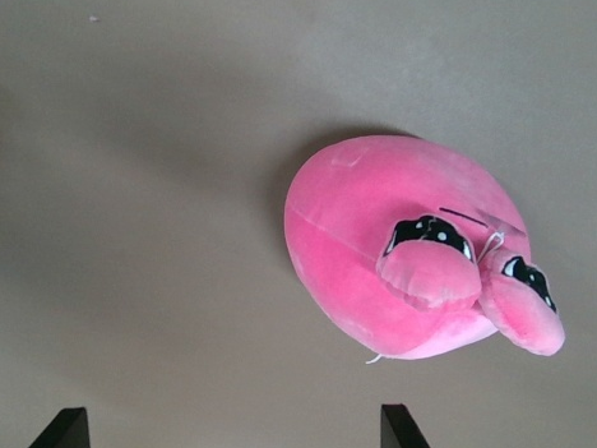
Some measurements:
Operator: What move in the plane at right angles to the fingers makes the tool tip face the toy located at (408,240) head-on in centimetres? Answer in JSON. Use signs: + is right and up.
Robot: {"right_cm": 8.6, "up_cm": 4.4}
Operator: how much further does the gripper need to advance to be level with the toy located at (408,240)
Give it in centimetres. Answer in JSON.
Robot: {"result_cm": 10.2}
